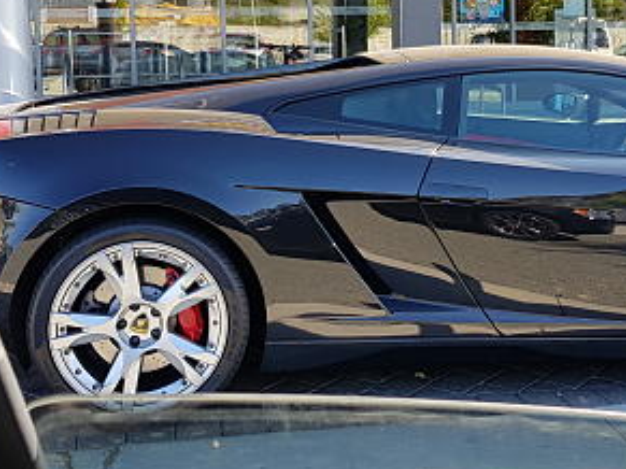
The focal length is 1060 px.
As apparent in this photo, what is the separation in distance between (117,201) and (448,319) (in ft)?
4.58

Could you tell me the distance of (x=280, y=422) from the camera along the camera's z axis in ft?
7.77

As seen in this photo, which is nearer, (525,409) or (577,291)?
(525,409)

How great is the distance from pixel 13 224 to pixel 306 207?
114 centimetres

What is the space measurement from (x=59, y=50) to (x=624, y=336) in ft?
43.4

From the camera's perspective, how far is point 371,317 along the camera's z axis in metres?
4.29

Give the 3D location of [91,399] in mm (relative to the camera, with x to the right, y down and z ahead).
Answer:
(-493, 365, 2500)

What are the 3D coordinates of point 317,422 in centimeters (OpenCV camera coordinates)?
(1, 40, 232)

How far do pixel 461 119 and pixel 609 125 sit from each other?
0.67 metres

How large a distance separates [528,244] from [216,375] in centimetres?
135

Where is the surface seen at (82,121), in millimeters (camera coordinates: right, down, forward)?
(-945, -471, 4466)

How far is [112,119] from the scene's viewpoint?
4453mm

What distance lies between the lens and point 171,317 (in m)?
4.37

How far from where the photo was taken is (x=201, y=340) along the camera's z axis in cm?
441

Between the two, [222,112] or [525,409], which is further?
[222,112]

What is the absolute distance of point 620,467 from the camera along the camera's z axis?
2.03m

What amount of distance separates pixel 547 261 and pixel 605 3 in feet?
43.7

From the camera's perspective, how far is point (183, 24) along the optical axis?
16.3 metres

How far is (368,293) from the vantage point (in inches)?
168

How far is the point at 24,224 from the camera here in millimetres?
4283
